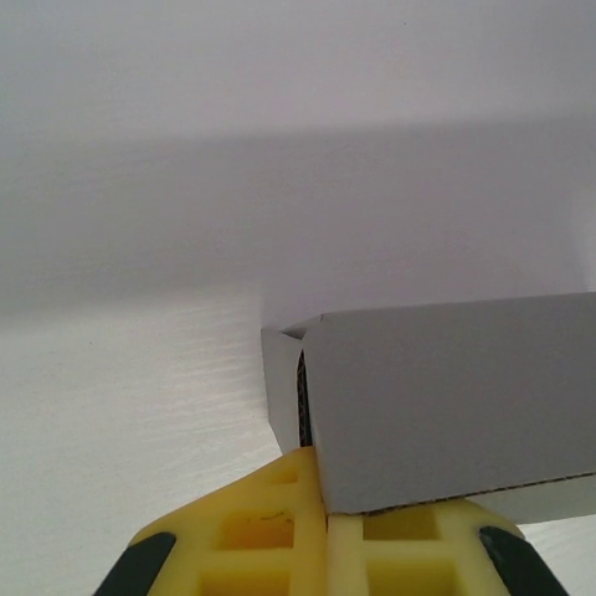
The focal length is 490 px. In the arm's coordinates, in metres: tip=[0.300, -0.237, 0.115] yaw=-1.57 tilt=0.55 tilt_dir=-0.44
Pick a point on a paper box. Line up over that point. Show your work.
Paper box: at (513, 397)
Where the gripper would land: (255, 394)
Error right in the image ≈ 0.028 m
Error up in the image ≈ 0.017 m
Image right, in the arm's axes = (cos(yaw), sin(yaw)) = (cos(-1.57), sin(-1.57)) = (0.001, -1.000)
Image up, in the arm's axes = (-sin(yaw), cos(yaw)) = (1.000, 0.001)
Move = error right * image right + error up * image up = 0.028 * (0.001, -1.000) + 0.017 * (1.000, 0.001) = (0.017, -0.028) m
New position = tip + move = (0.300, -0.237) + (0.017, -0.028) = (0.317, -0.265) m
Length of the move = sqrt(0.017^2 + (-0.028)^2) = 0.033 m
Lined up before moving (within 0.02 m)? 0.033 >= 0.02, so no
